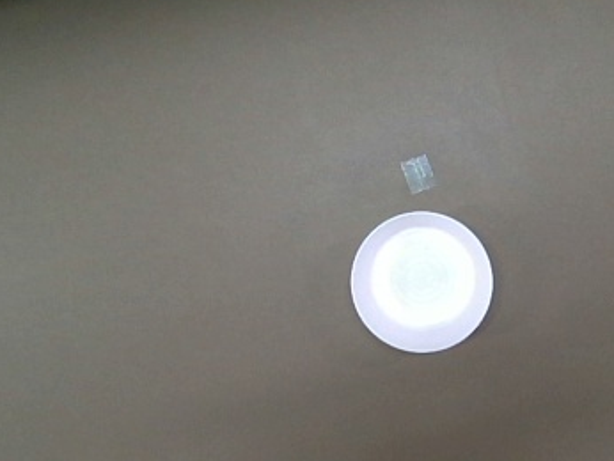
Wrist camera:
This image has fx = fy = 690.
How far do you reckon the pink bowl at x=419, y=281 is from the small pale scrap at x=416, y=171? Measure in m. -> Roughly 0.098 m.
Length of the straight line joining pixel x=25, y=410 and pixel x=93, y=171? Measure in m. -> Roughly 0.234 m.
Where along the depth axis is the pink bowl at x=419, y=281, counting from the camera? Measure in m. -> Roughly 0.610 m.
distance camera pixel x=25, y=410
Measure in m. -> Roughly 0.678 m.
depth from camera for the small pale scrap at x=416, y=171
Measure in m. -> Roughly 0.611 m.
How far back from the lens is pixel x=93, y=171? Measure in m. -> Roughly 0.663 m.
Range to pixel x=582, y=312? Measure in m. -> Roughly 0.584 m.
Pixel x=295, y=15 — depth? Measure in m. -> Roughly 0.628 m.
